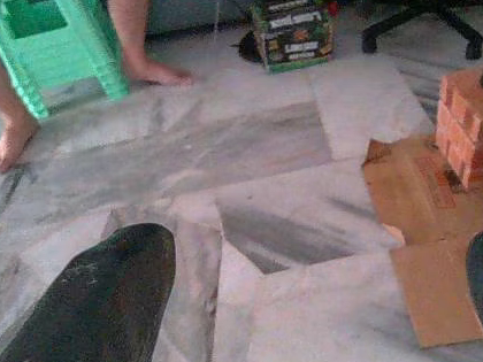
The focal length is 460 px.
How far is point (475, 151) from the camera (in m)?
0.974
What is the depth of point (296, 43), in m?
1.452
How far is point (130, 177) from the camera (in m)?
1.252
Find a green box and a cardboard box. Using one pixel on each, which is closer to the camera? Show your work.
Green box: pixel (294, 38), depth ≈ 144.1 cm
Cardboard box: pixel (418, 194), depth ≈ 106.0 cm
Comparison: 106.0 < 144.1
Answer: cardboard box
